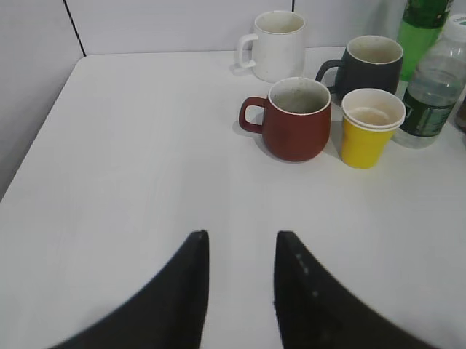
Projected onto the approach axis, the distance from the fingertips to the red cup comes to 0.316 metres.
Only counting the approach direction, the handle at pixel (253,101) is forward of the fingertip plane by 0.367 metres.
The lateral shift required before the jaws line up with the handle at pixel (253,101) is 0.021 metres to the right.
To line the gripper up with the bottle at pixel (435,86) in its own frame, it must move 0.008 metres up.
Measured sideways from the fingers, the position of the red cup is 0.070 metres to the right.
